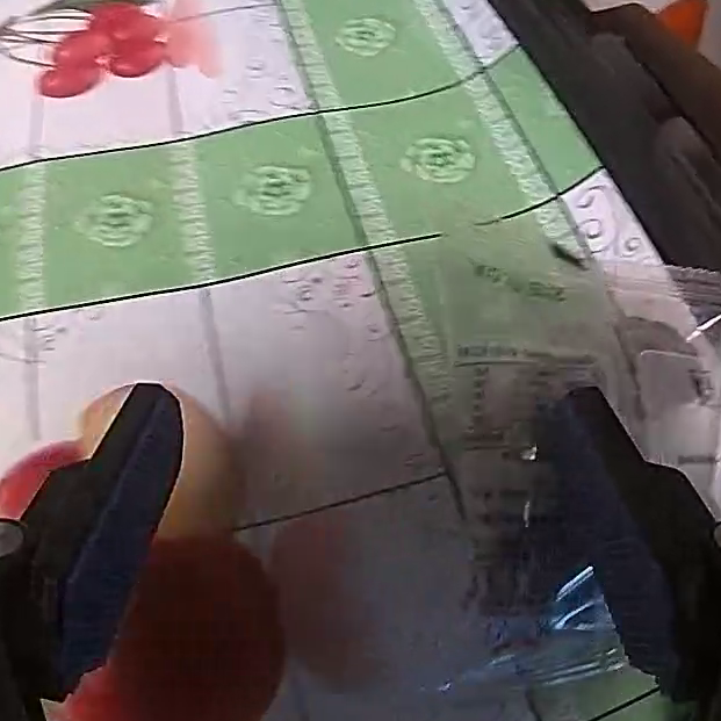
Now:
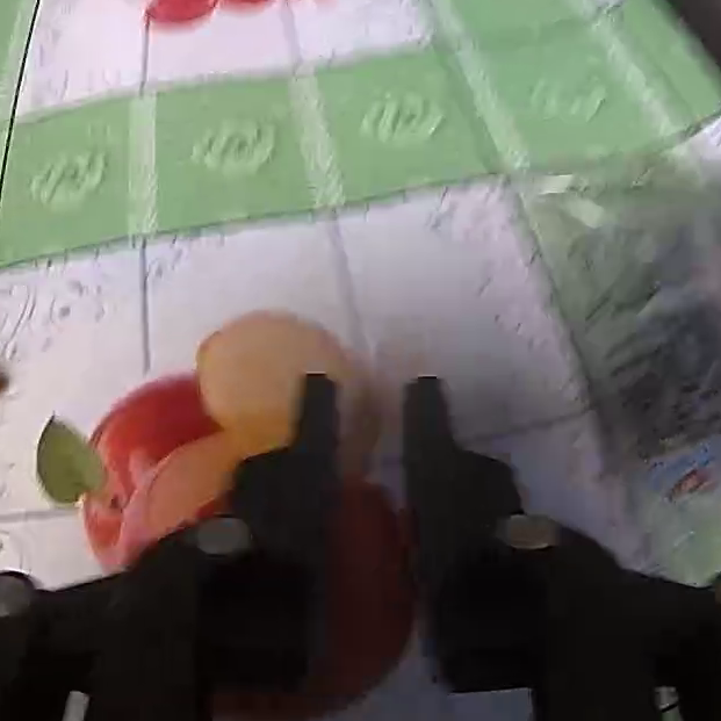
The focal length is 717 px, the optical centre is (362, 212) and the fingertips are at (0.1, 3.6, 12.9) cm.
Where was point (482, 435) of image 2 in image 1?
[336, 501]
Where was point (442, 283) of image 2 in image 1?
[306, 355]
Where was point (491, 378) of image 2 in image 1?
[346, 446]
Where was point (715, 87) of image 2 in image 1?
[578, 155]
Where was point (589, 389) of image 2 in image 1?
[440, 457]
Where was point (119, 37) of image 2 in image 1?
[13, 106]
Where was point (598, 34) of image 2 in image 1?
[469, 101]
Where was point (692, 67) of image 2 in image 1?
[557, 135]
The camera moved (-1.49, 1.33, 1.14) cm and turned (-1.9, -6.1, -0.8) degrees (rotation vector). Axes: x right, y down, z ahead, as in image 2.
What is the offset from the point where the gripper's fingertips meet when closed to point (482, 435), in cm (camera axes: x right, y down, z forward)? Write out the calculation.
Same point in image 1: (336, 501)
Lens distortion: too large to triangulate
Depth by eye ≈ 14.5 cm
Right of the camera ≈ 2.5 cm
Down from the camera ≈ 4.7 cm
From the fingertips = (right, down, depth) − fingertips = (2.5, 4.7, 14.5) − (0.1, 3.6, 12.9) = (2.4, 1.1, 1.6) cm
Is that point where the fingertips would close? maybe
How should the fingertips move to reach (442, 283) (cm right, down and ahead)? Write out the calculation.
Same point in image 1: (306, 355)
Lens distortion: small
Corrected for the turn = (306, 355) rotated by (1.9, 6.1, 0.8) degrees = (381, 330)
Disparity in x = 381 − 442 = -61 px
Pixels from centre = 381 − 362 = 19 px
Depth = (focal length × move right − pixels from centre × move ahead) ÷ disparity = (717 × (-1.49) − 19 × 1.14) ÷ (-61) = (-1068.33 − 21.66) ÷ (-61) = -1089.99 ÷ (-61) = 17.9 cm
Right of the camera = (x − centre x) × depth ÷ focal length = (442 − 362) × 17.9 ÷ 717 = 2.0 cm
Down from the camera = (y − centre y) × depth ÷ focal length = (283 − 212) × 17.9 ÷ 717 = 1.8 cm
From the fingertips = (right, down, depth) − fingertips = (2.0, 1.8, 17.9) − (0.1, 3.6, 12.9) = (1.9, -1.8, 5.0) cm
Is that point where the fingertips would close? no
